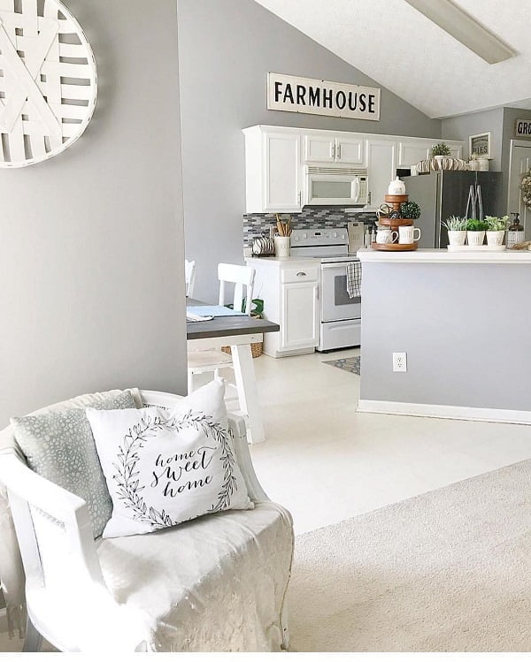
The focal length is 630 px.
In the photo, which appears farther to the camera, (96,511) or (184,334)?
(184,334)

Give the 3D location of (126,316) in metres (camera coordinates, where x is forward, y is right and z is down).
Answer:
(2.14, -0.47, -0.05)

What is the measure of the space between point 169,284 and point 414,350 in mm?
2292

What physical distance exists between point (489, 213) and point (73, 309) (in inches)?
210

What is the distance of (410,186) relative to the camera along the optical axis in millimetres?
6074

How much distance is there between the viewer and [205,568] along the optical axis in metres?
1.50

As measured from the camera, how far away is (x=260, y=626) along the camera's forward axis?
5.49 feet

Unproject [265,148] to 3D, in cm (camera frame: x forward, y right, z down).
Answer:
(566, 0, -165)

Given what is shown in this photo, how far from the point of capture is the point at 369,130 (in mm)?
6488

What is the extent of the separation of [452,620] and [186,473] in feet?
3.44

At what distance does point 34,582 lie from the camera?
1.61m

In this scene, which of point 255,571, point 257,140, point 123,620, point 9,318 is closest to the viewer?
point 123,620

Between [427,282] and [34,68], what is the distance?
109 inches

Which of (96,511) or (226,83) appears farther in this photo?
(226,83)

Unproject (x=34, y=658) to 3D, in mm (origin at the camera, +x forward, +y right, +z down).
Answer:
(396, -146, 207)

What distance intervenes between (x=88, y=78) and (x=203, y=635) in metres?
1.61

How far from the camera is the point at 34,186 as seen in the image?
192cm

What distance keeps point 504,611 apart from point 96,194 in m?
1.91

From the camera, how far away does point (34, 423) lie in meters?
1.64

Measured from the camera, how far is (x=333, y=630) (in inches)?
77.9

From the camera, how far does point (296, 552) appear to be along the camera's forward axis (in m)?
2.41

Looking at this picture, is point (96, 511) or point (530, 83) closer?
point (96, 511)

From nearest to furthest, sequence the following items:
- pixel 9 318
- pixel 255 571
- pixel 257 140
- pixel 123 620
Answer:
1. pixel 123 620
2. pixel 255 571
3. pixel 9 318
4. pixel 257 140
